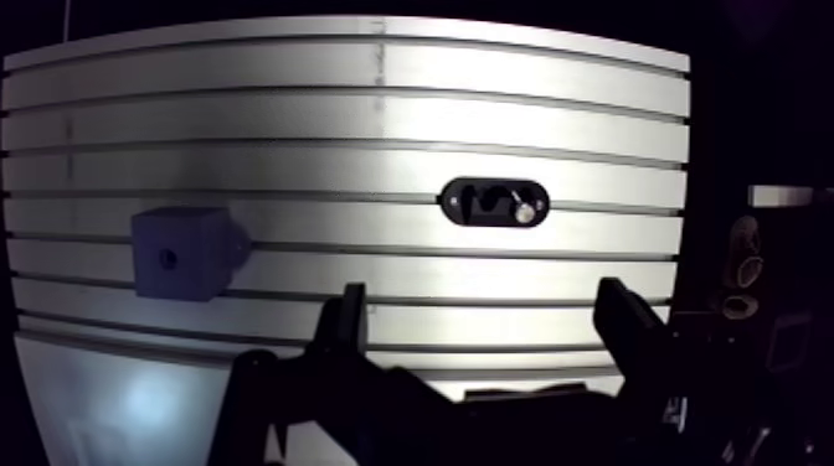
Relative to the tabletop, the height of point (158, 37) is 0.0 cm.
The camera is 44.4 cm above the tabletop.
